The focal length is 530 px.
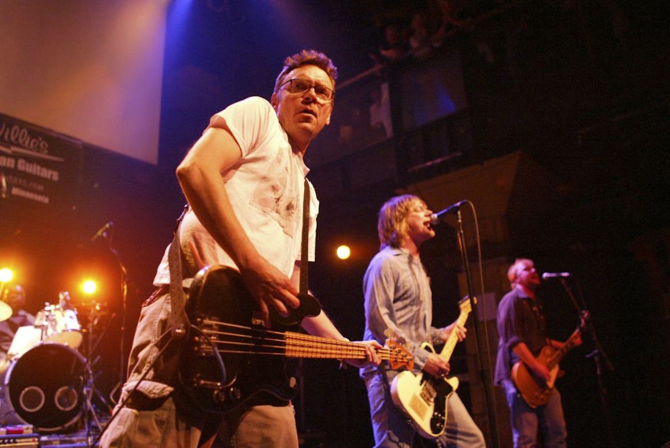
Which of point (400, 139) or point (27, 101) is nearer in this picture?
point (27, 101)

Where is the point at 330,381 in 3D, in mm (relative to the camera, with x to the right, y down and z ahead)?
(-92, 3227, 10812)

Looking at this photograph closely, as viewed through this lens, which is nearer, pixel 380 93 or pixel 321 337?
pixel 321 337

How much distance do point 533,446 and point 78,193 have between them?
8.29 metres

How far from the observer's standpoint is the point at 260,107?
2.06 metres

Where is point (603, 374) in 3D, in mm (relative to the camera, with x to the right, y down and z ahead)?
(5171, 2904, 10156)

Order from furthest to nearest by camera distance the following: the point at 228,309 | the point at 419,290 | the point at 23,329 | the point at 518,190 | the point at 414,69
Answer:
the point at 414,69, the point at 518,190, the point at 23,329, the point at 419,290, the point at 228,309

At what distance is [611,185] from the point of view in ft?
34.6

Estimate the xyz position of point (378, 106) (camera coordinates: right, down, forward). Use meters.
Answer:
(1.06, -2.82, 12.73)

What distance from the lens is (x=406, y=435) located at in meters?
3.79

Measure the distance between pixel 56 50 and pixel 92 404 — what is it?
560 cm

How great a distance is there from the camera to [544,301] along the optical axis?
10.5 meters

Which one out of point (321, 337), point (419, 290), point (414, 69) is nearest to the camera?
point (321, 337)

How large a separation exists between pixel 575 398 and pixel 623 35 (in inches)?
261

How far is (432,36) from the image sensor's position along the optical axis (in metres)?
11.8

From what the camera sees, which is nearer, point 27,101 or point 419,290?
point 419,290

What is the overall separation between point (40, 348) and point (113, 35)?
4.97m

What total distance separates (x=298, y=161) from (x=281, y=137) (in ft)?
0.65

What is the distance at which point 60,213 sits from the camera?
9133 mm

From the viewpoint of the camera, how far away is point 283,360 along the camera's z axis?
1.93 metres

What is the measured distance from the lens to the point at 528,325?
6934 millimetres

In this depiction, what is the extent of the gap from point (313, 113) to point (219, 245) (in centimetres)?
88

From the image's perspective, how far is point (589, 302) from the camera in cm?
1077
